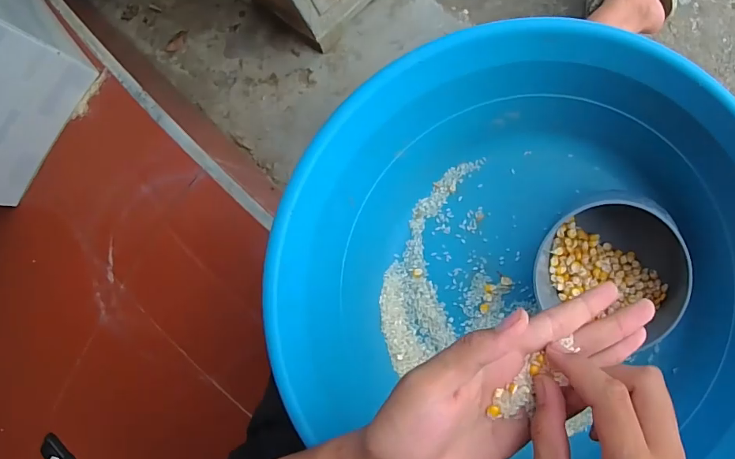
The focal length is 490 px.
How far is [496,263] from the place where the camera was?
0.420 metres

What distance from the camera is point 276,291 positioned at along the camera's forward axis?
33.2 cm

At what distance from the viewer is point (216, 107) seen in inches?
34.72

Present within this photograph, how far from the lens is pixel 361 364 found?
39.7cm

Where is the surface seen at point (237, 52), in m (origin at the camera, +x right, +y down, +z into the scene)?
(-0.262, -0.343, 0.883)

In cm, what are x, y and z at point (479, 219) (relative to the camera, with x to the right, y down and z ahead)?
(10.0, -1.0, 42.8)

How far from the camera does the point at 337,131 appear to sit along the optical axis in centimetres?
32.6

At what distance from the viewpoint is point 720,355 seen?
30.3cm

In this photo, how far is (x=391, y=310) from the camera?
438 millimetres

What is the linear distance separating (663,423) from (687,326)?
201 mm

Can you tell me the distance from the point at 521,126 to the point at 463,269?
13.7 centimetres

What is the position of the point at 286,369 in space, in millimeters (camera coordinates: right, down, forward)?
(-59, 98, 331)

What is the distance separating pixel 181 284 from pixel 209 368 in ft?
0.367

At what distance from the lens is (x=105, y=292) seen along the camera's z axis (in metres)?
0.606

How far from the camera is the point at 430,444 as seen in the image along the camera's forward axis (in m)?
0.235
